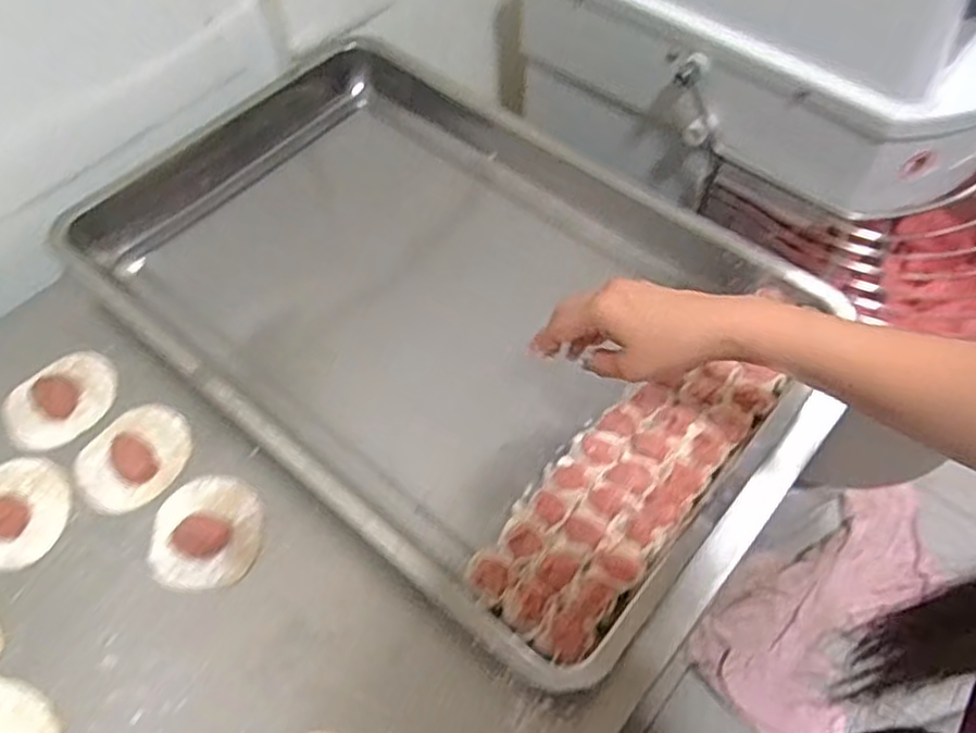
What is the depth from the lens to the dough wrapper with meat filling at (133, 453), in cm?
57.2
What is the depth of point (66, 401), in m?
0.594
